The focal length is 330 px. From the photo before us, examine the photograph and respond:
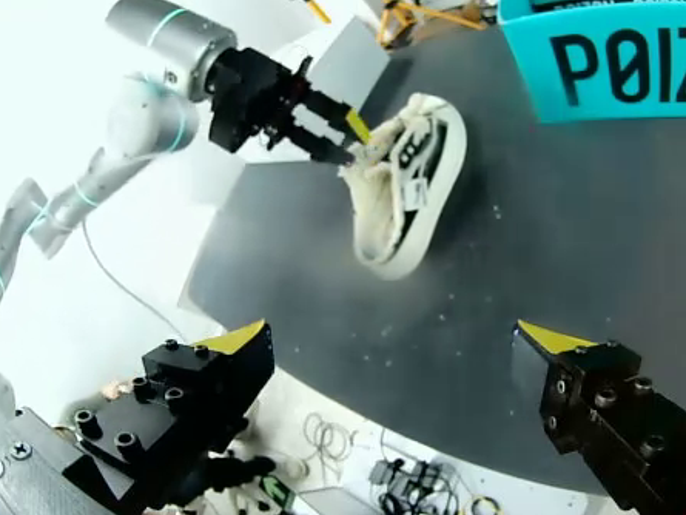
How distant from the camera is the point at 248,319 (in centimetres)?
56.4

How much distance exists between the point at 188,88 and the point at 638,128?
0.506 meters

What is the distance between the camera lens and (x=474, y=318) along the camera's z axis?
306 millimetres

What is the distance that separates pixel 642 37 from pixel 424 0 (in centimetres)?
253.6

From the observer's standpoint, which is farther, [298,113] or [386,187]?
[298,113]

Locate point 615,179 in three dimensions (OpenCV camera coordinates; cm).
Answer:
(27.9, -7.2, 24.2)

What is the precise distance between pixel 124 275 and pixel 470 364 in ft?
5.515

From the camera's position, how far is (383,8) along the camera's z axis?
6.175 feet

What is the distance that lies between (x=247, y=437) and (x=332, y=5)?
111.78 inches

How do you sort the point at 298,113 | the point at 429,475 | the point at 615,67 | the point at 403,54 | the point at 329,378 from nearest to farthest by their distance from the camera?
the point at 615,67 → the point at 329,378 → the point at 298,113 → the point at 403,54 → the point at 429,475

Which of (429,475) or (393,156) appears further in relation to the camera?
(429,475)

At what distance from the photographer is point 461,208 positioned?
365 mm

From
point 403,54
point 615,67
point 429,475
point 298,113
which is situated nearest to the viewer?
point 615,67

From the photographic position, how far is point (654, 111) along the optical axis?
0.209 m

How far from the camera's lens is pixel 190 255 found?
1.493 metres

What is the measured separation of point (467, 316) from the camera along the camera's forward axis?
0.311 metres

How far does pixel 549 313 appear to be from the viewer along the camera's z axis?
0.836ft

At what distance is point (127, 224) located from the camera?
137.8cm

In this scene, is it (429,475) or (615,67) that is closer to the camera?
(615,67)

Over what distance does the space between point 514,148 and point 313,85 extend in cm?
36.7

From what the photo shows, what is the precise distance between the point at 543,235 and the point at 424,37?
2.170 m

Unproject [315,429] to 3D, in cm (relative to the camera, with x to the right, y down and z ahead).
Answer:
(-14.5, 75.5, 129.1)

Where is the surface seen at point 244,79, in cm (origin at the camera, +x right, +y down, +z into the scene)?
(-10.4, -17.0, 27.9)
